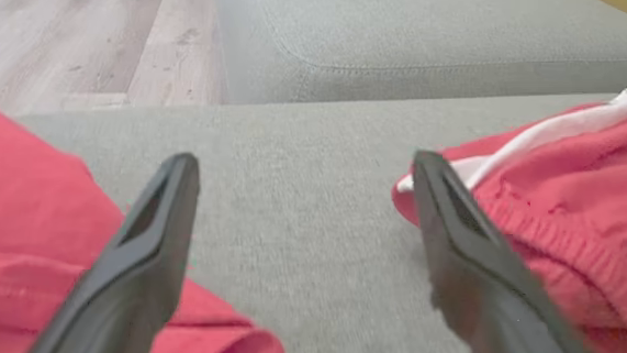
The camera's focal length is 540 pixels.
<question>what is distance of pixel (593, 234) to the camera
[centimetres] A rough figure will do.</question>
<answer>20 centimetres or so.</answer>
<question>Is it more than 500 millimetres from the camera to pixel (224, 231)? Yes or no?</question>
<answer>No.</answer>
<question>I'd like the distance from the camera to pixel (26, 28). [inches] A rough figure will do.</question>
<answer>Estimated at 58 inches.</answer>
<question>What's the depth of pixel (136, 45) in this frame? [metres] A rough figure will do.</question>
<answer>That's 1.41 metres.</answer>
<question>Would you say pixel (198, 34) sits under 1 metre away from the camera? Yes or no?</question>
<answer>No.</answer>
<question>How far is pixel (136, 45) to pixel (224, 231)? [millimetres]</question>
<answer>Approximately 1295 millimetres.</answer>
